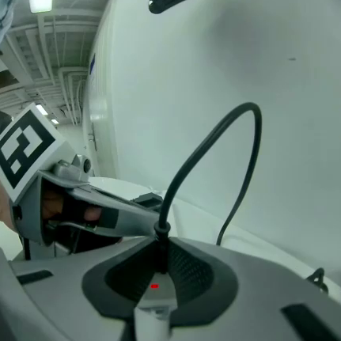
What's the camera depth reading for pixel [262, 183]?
13.3 cm
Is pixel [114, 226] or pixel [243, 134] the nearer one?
pixel [114, 226]
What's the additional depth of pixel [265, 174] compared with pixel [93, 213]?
4.0 cm
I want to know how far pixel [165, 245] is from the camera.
9.1 cm
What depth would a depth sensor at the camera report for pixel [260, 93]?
11.5 cm
